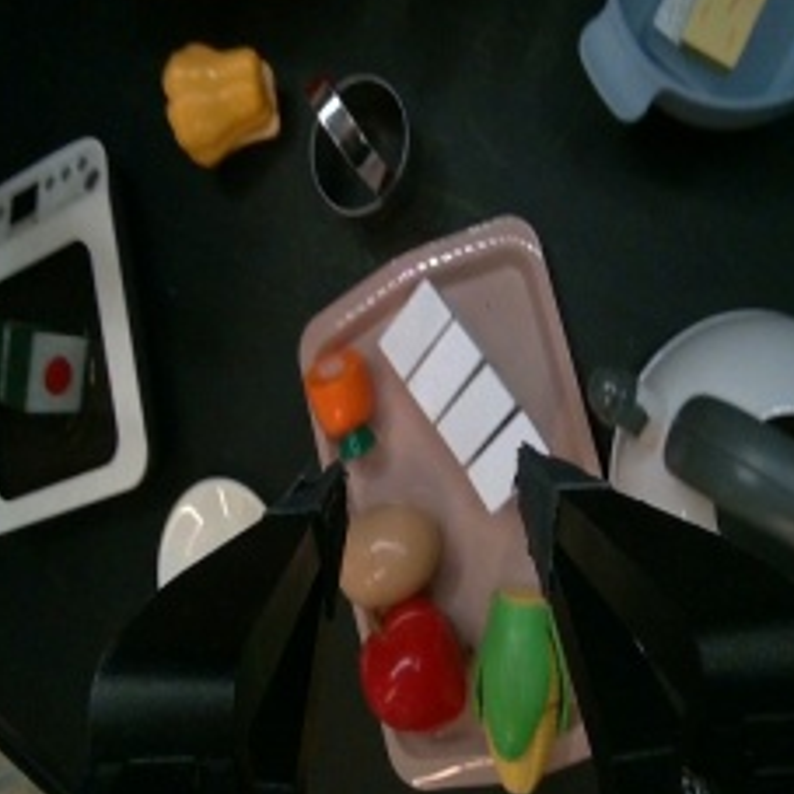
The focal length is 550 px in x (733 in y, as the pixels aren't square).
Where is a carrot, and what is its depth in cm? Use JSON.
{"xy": [341, 400], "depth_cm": 32.2}
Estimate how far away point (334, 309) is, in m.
0.349
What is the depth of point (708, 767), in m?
0.070
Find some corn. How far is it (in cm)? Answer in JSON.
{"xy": [526, 666], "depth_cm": 27.3}
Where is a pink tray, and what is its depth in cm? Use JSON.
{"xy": [480, 306], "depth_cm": 32.7}
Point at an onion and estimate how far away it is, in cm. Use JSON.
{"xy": [393, 557], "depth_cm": 29.8}
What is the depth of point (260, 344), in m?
0.378
